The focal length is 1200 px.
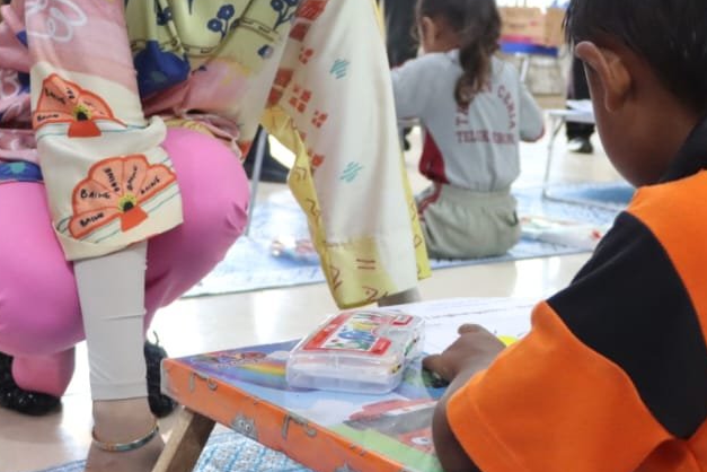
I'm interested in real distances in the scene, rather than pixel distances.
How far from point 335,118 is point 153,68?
0.78 feet

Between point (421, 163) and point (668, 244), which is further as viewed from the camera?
point (421, 163)

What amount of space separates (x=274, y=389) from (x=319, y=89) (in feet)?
1.74

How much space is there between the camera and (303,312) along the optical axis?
2498 mm

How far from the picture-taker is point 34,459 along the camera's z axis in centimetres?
170

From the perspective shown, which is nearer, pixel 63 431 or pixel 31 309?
pixel 31 309

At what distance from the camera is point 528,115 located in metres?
3.27

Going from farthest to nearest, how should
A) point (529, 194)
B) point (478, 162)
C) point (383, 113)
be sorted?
point (529, 194) → point (478, 162) → point (383, 113)

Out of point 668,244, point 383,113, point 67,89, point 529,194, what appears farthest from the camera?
point 529,194

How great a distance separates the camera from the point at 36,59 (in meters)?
1.35

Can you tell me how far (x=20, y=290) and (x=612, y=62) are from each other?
0.83m

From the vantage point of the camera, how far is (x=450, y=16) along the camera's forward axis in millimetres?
3011

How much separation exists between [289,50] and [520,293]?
1.27 m

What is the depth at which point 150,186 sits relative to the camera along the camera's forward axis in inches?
54.4

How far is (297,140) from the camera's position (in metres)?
1.66

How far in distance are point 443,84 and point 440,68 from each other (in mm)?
41

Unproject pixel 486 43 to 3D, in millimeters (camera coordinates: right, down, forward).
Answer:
(337, -488, 3014)

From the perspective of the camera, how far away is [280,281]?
2744mm

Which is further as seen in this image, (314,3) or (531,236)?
(531,236)

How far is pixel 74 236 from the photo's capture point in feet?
4.42

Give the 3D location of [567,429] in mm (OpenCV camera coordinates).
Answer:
(143, 129, 802)

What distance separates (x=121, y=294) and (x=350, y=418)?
384 mm

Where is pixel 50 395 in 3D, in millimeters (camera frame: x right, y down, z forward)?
(-443, 233, 1857)
